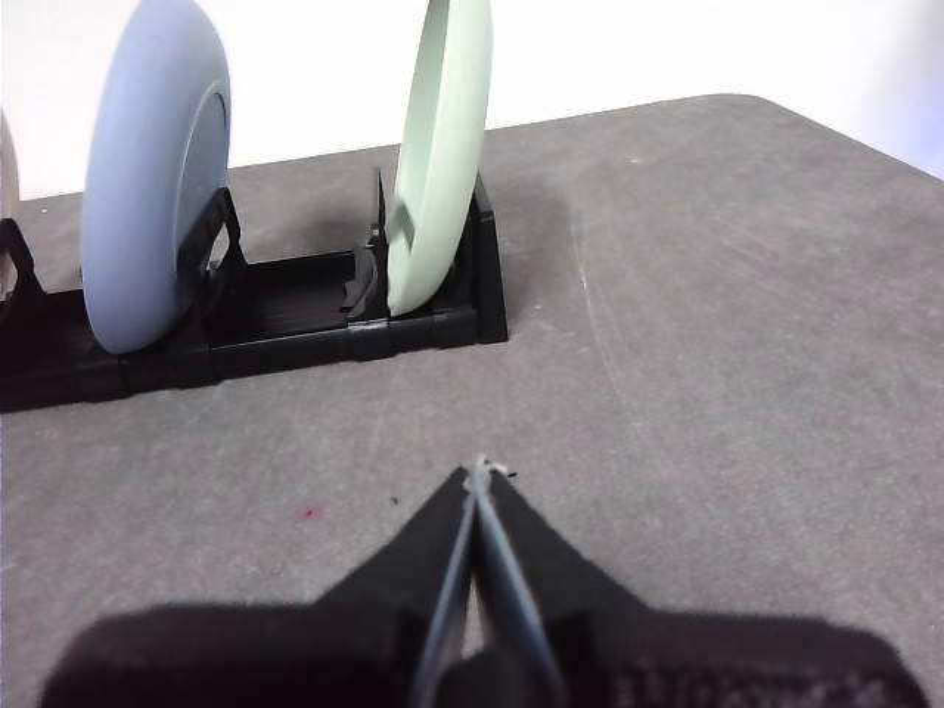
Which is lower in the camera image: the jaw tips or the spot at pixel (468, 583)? The spot at pixel (468, 583).
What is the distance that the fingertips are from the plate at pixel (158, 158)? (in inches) Approx. 9.7 inches.
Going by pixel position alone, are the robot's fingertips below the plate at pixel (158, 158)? Yes.
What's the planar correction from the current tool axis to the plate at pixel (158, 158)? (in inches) 5.7 inches to the left, 1.8 inches up.
